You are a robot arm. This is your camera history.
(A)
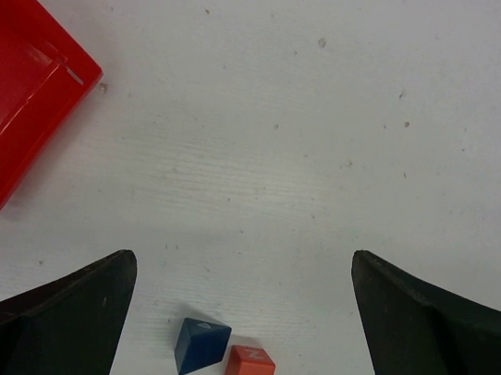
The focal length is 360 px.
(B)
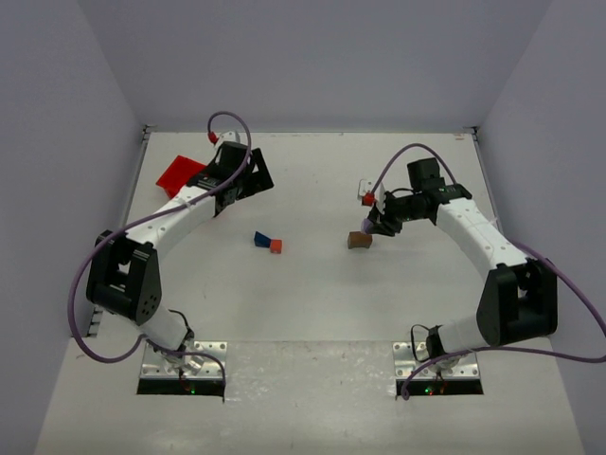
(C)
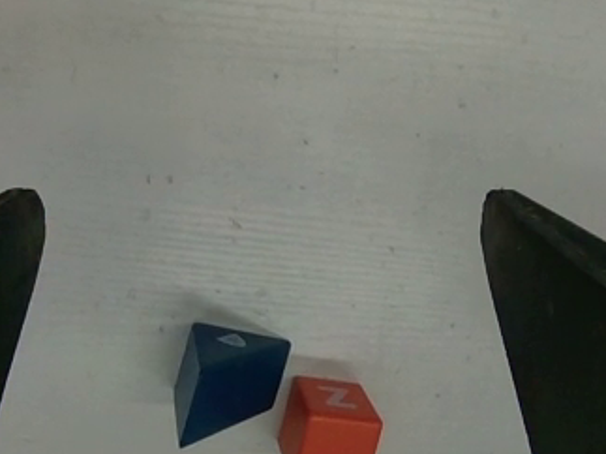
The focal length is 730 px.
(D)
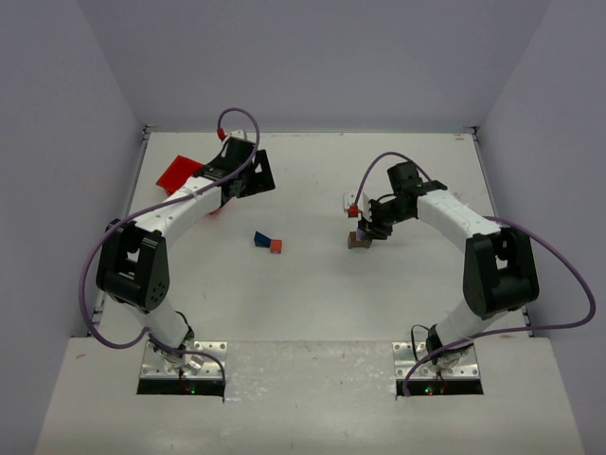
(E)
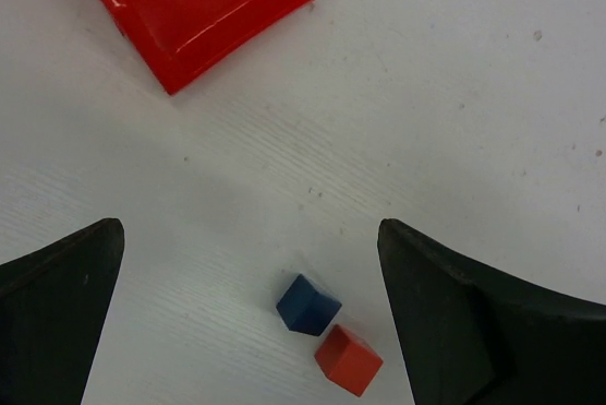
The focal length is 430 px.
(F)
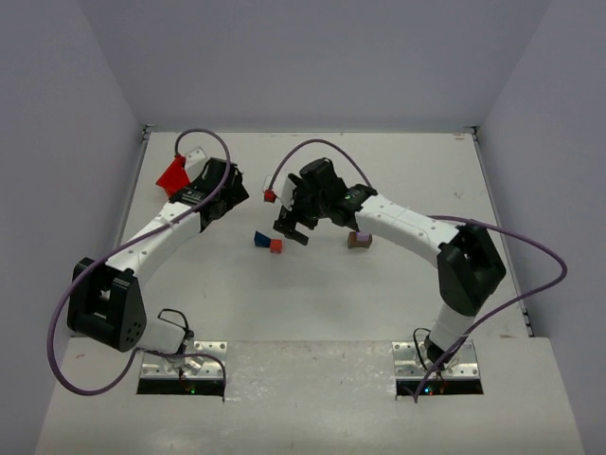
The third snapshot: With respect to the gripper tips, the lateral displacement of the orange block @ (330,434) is 0.02m right.
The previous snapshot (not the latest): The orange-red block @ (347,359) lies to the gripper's right.
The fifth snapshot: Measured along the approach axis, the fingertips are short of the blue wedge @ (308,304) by 0.04m.
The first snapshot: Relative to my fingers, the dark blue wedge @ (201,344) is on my left.
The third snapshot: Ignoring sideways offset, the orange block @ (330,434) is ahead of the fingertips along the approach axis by 0.01m.
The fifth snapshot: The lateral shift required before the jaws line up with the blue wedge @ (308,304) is 0.03m right.
